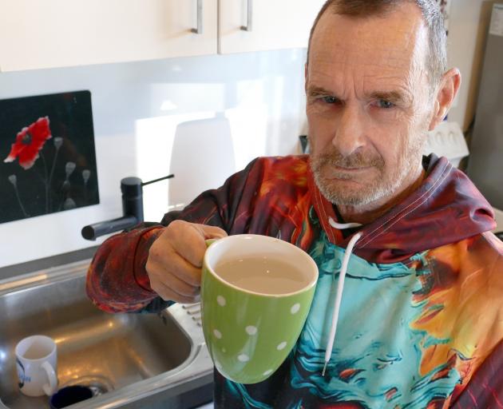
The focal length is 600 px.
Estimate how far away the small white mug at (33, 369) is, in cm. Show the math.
Opposite edges: (36, 335), (36, 396)
True size ≈ 13.7 cm
Size in pixels = 396 - 335 = 61 px
Depth = focal length × true size / size in pixels = 600 × 13.7 / 61 = 134.8 cm
